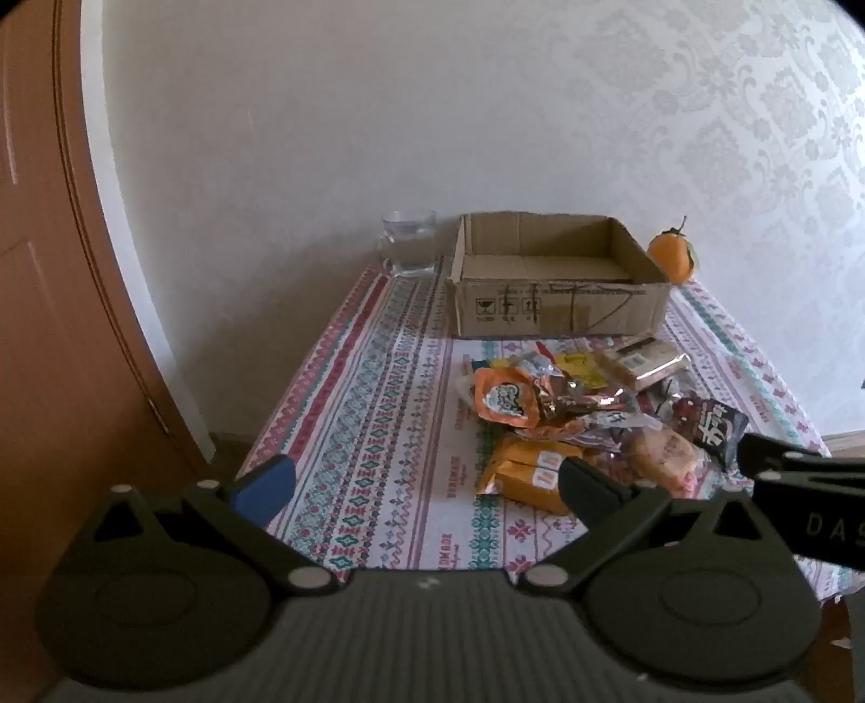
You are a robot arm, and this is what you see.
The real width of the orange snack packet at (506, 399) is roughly 5.2 cm.
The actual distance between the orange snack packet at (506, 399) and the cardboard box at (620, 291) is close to 18.8 cm.
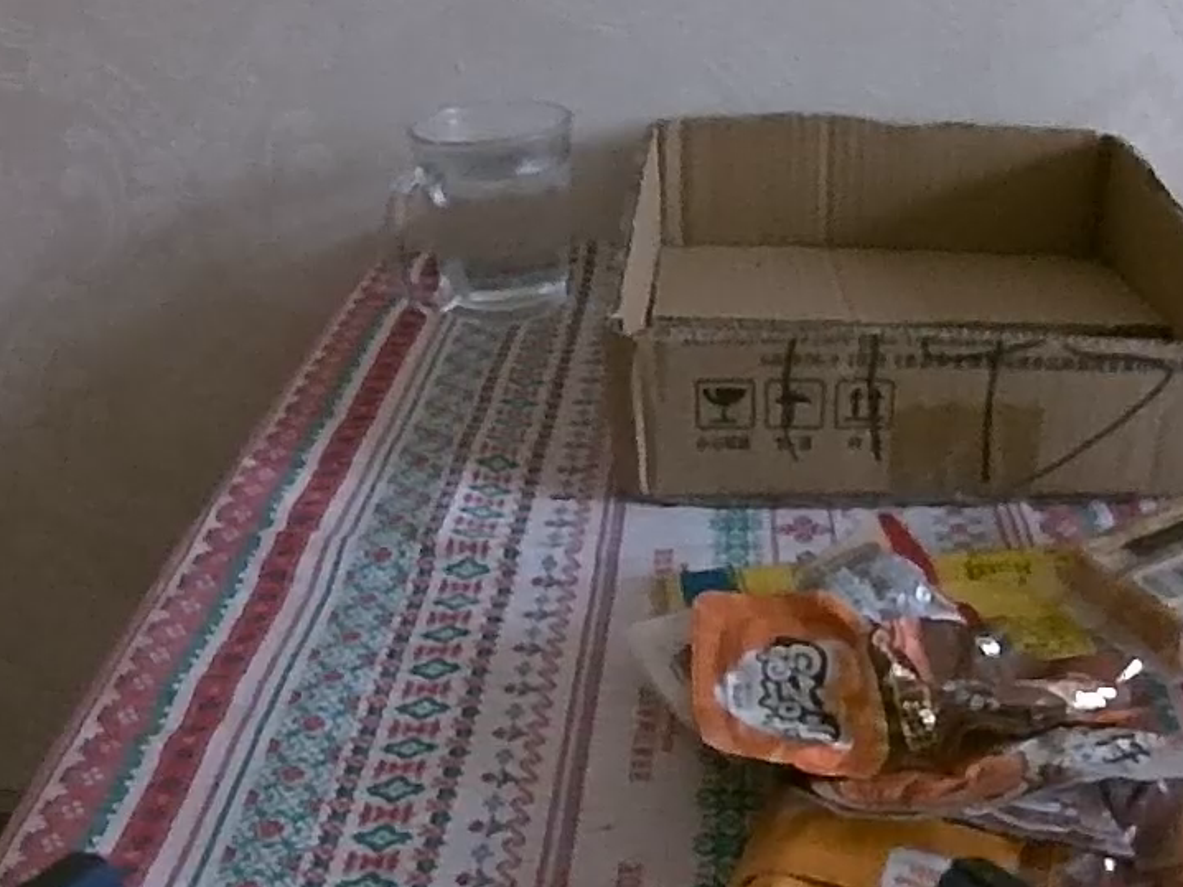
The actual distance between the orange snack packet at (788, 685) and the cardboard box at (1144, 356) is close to 19.0 cm.
